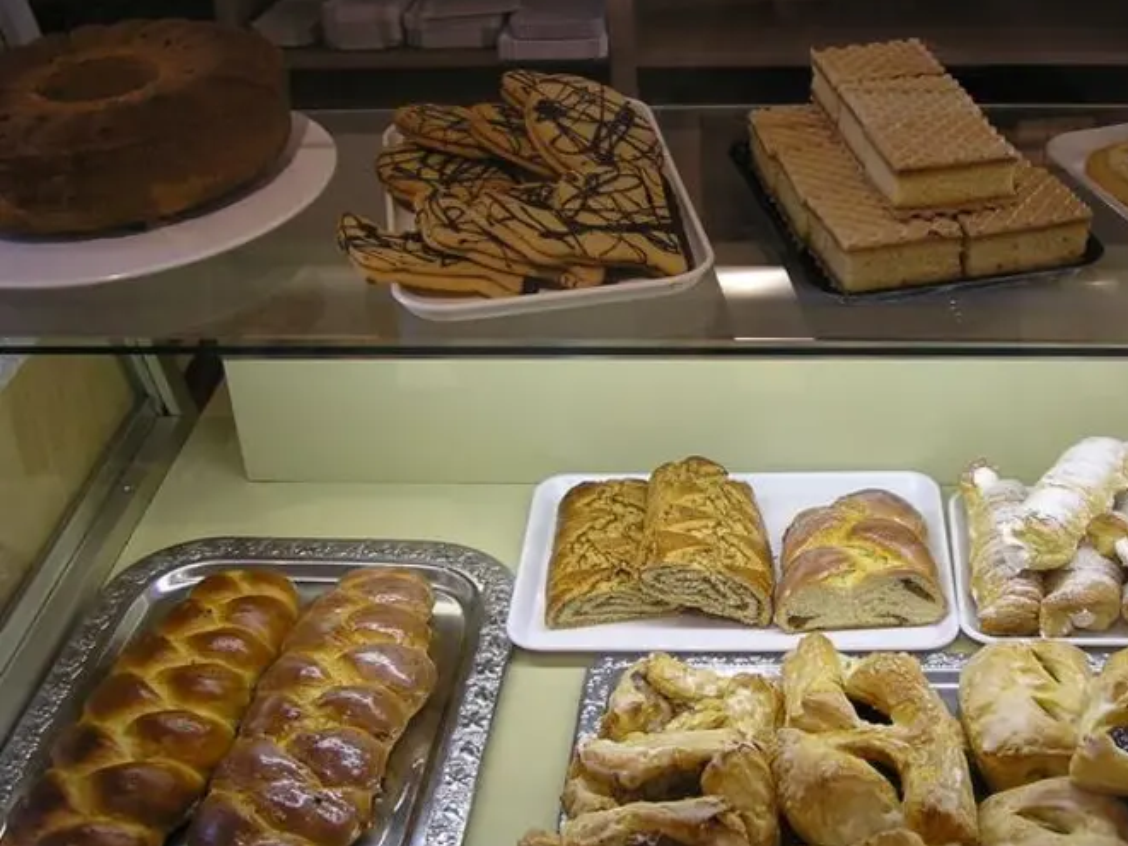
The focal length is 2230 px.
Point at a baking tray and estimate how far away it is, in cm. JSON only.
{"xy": [714, 628], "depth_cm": 121.0}
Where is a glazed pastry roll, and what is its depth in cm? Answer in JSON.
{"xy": [995, 556], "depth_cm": 120.3}
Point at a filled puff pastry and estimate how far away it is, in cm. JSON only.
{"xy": [680, 778], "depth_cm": 108.3}
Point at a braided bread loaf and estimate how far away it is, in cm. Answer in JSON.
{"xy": [314, 746], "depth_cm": 111.0}
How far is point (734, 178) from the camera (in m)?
1.074
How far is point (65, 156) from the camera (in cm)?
94.5
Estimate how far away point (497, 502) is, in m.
1.329
